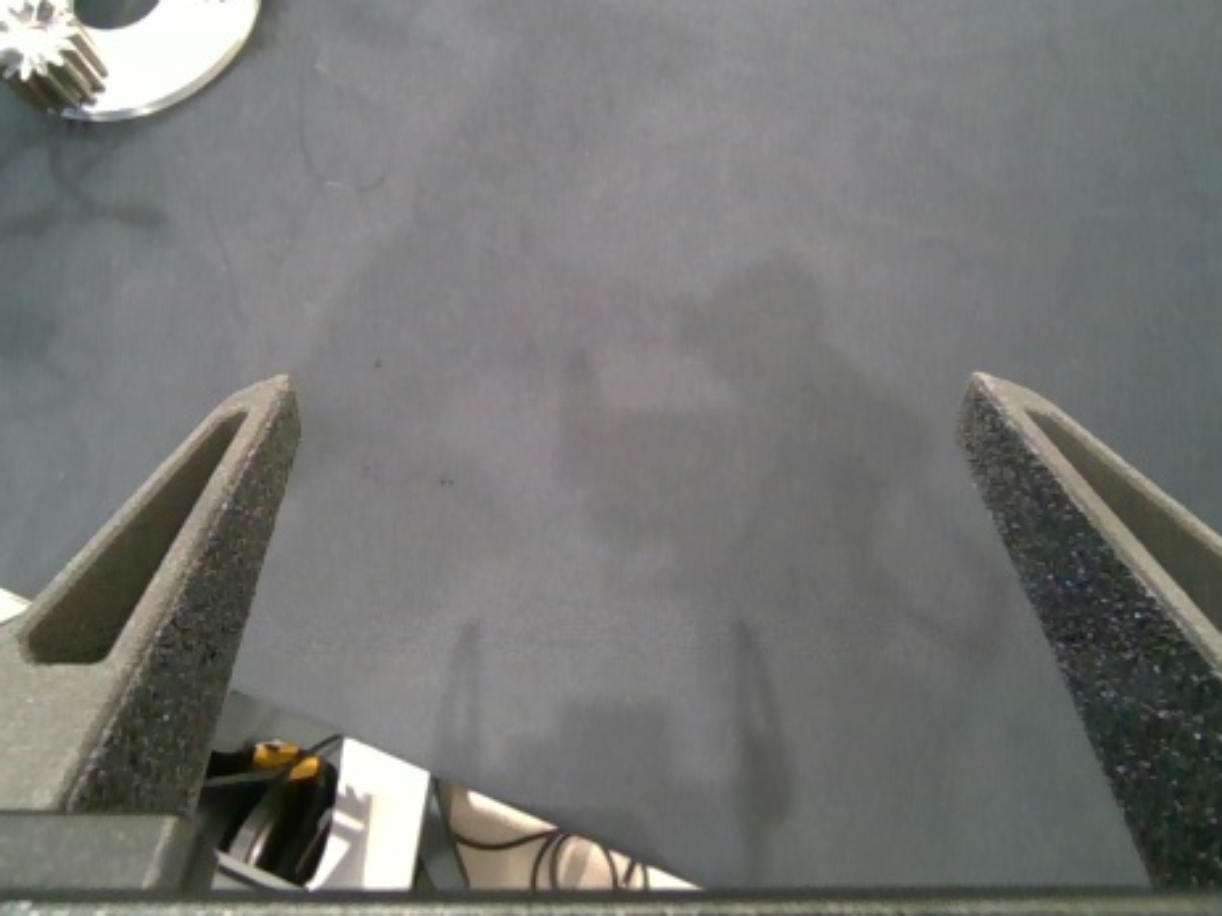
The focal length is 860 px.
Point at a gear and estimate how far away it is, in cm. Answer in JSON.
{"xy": [48, 67], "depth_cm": 36.8}
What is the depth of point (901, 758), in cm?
31.2
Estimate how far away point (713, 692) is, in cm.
32.1
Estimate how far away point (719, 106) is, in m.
0.382
